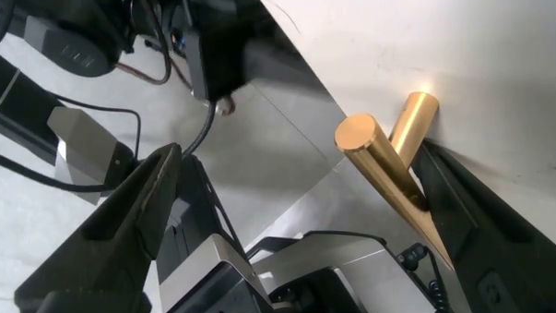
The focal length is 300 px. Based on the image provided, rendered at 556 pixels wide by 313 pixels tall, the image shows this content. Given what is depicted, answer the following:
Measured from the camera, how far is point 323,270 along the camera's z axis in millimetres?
540

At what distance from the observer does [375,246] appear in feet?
1.725

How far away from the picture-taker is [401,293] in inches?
18.73

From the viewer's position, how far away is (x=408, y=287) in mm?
475
